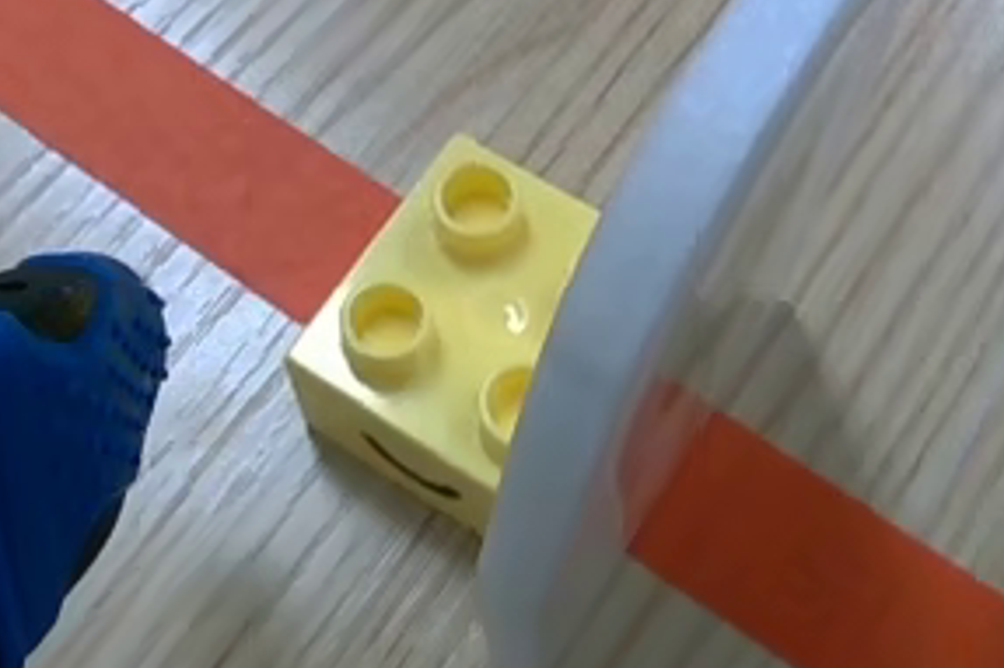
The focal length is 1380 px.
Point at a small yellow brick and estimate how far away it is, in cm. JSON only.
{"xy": [446, 334], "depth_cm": 13.7}
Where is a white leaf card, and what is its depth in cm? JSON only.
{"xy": [645, 260], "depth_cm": 8.0}
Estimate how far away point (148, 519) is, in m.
0.15
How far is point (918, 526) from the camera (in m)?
0.15
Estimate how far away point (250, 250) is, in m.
0.16
